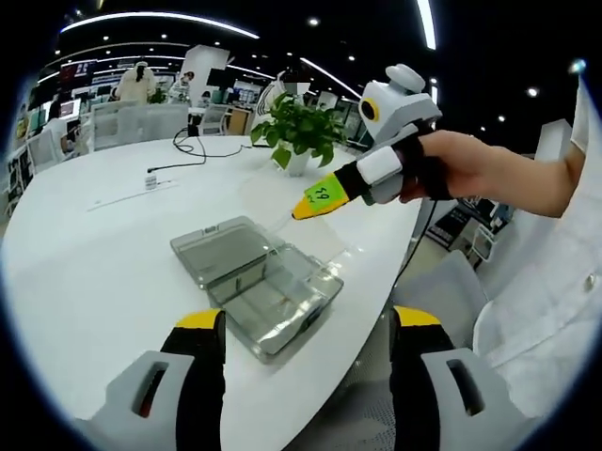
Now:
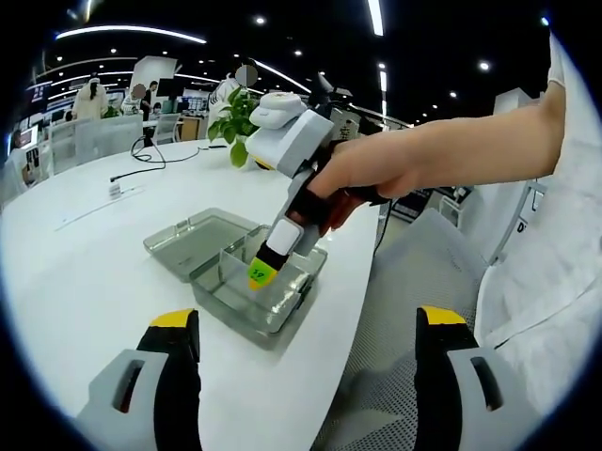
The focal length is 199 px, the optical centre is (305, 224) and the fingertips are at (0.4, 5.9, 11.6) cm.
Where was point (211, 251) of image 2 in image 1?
[234, 263]
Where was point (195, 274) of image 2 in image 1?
[213, 283]
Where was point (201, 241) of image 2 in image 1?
[227, 248]
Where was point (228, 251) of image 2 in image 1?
[250, 264]
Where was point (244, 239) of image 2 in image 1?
[266, 255]
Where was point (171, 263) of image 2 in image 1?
[194, 268]
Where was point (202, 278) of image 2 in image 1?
[218, 289]
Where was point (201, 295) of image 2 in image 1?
[215, 305]
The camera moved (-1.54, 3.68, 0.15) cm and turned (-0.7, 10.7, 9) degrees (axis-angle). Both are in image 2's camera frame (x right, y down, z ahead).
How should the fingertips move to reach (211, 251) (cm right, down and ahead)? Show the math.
In image 1: (234, 263)
Lens distortion: small
With the camera's turn undone = (234, 263) rotated by (0.7, -10.7, -9) degrees = (197, 278)
Shift in y = 278 - 251 = 27 px
Pixels from centre = 278 - 224 = 54 px
Depth = (focal length * move down - pixels from centre * move ahead) / shift = (199 * 3.68 - 54 * 0.15) / 27 = (732.32 - 8.1) / 27 = 724.22 / 27 = 26.8 cm
Right of the camera: about -14.0 cm
Down from the camera: about 4.0 cm
Offset = (right, down, depth) - fingertips = (-14.0, 4.0, 26.8) - (0.4, 5.9, 11.6) = (-14.4, -1.9, 15.2) cm
If I closed now, would that point be between the fingertips? no
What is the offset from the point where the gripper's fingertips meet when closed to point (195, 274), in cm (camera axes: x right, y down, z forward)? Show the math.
In image 1: (213, 283)
Lens distortion: too large to triangulate
Estimated depth: about 20.0 cm
Right of the camera: about -12.8 cm
Down from the camera: about 5.8 cm
Offset = (right, down, depth) - fingertips = (-12.8, 5.8, 20.0) - (0.4, 5.9, 11.6) = (-13.2, -0.1, 8.4) cm
If I closed now, would that point be between the fingertips? no
